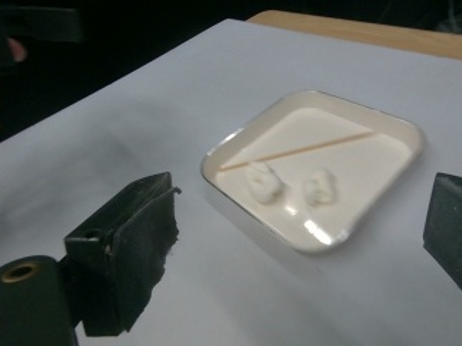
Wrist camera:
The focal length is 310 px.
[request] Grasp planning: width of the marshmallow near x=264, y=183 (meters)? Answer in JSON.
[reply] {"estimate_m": 0.024}
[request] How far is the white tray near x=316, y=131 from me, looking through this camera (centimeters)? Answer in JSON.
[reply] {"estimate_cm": 30.5}
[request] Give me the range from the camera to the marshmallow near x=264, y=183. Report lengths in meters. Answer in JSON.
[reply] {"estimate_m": 0.262}
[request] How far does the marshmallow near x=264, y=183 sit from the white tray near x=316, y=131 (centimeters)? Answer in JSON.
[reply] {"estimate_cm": 8.3}
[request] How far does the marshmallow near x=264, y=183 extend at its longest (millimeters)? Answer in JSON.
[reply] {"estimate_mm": 37}
